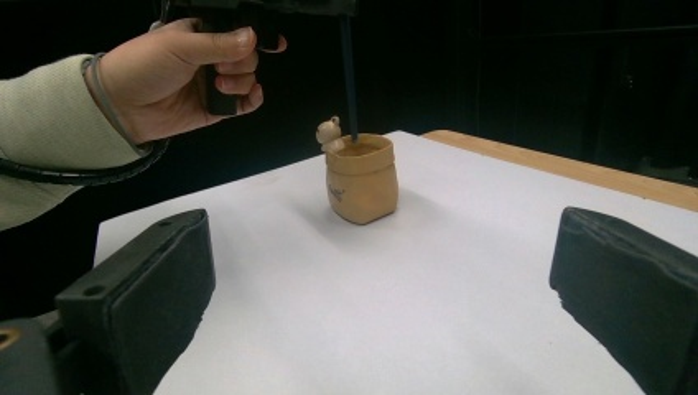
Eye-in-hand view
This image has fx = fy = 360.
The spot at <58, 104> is 167 mm above the work surface.
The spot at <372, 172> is 58 mm above the work surface.
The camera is 192 mm above the work surface.
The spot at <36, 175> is 121 mm above the work surface.
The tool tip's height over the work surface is 136 mm.
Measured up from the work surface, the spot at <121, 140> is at 135 mm.
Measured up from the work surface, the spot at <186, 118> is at 139 mm.
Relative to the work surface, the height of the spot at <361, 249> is 0 mm.
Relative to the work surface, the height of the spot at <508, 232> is 0 mm.
